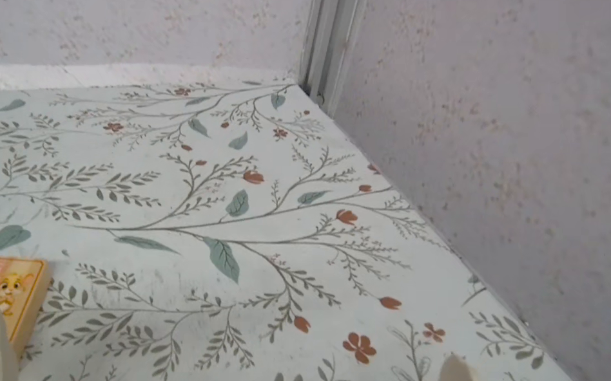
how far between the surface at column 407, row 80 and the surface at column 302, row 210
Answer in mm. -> 193 millimetres or so.
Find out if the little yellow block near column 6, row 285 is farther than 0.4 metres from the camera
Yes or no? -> no
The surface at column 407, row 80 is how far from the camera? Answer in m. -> It's 0.443 metres away.
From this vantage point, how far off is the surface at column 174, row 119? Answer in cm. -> It's 37.9 centimetres away.
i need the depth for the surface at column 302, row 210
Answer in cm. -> Maybe 31.0 centimetres.
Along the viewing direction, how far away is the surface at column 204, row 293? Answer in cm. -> I'd say 22.9 centimetres.
